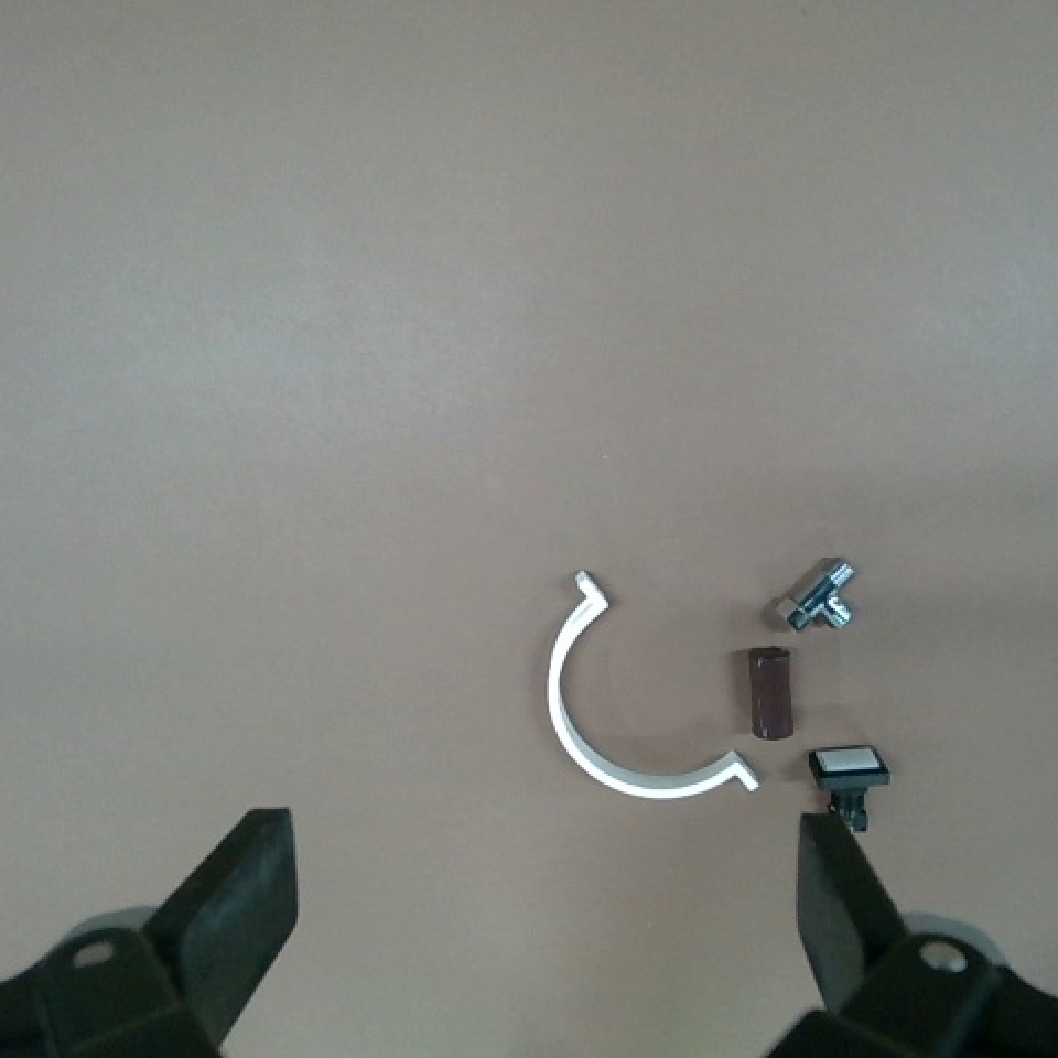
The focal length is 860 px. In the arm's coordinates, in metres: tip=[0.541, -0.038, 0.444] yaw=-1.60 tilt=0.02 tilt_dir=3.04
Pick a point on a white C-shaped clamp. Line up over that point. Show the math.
White C-shaped clamp: pixel (560, 706)
Where the gripper would land: (587, 555)
Error right in the image ≈ -0.021 m
Error up in the image ≈ -0.107 m
Image right, in the arm's axes = (cos(yaw), sin(yaw)) = (cos(-1.60), sin(-1.60)) = (-0.029, -1.000)
Image up, in the arm's axes = (-sin(yaw), cos(yaw)) = (1.000, -0.029)
Move = error right × image right + error up × image up = -0.021 × (-0.029, -1.000) + (-0.107) × (1.000, -0.029) = (-0.106, 0.024) m
Goal = tip + move = (0.541, -0.038) + (-0.106, 0.024) = (0.435, -0.014) m
Distance to move = √((-0.106)² + 0.024²) = 0.109 m
Lined up before moving (within 0.02 m)? 0.109 ≥ 0.02, so no
